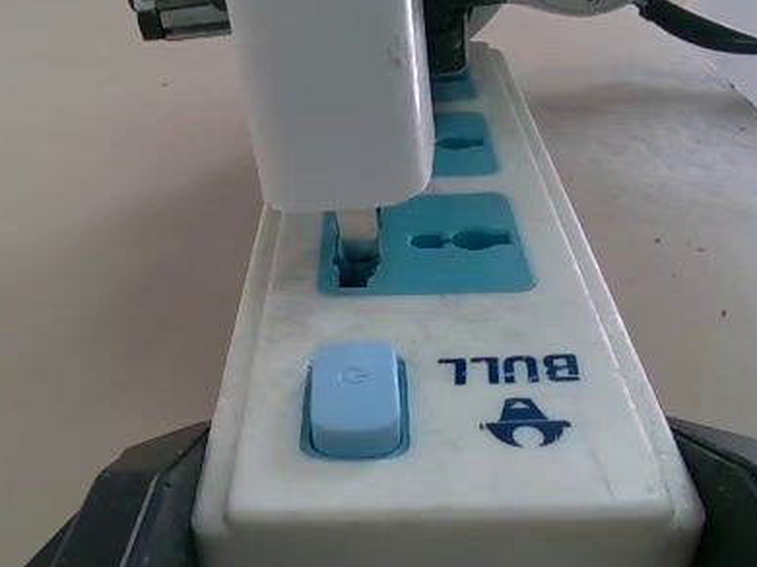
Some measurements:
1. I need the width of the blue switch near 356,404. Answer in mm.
12 millimeters
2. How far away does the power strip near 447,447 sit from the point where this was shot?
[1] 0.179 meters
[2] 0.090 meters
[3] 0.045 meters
[2]
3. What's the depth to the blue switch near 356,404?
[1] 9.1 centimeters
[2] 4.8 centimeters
[1]
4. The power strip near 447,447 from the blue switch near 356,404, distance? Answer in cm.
1.2 centimeters
